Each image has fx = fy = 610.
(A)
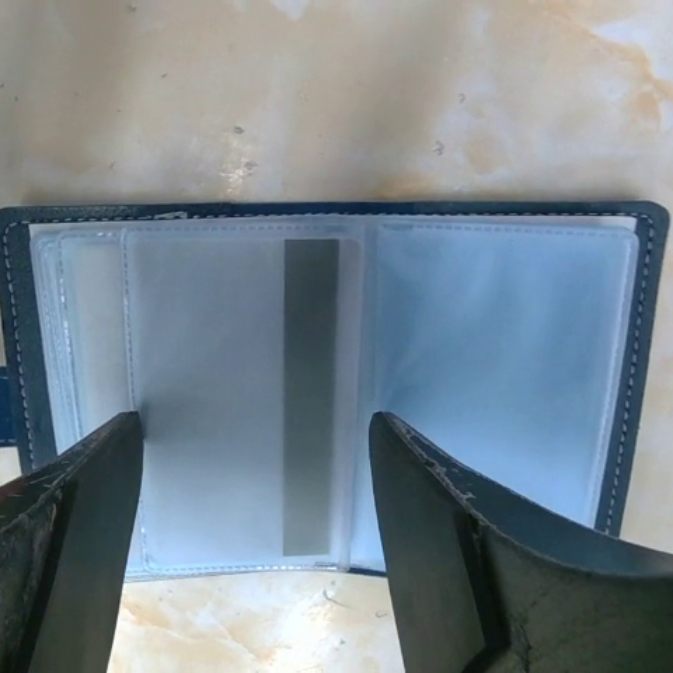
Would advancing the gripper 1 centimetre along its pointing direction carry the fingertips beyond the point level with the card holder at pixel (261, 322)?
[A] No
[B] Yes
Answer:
A
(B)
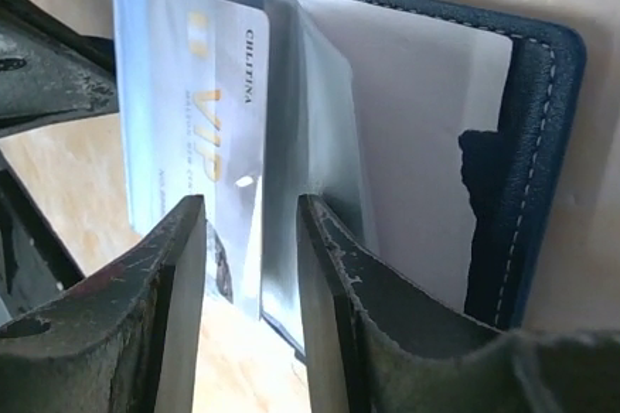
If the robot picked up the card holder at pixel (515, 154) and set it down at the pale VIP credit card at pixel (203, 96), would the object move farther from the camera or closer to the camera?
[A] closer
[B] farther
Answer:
B
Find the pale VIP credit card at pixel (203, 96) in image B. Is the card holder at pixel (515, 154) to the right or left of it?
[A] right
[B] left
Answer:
A
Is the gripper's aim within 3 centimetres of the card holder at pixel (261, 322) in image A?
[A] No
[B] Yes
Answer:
B
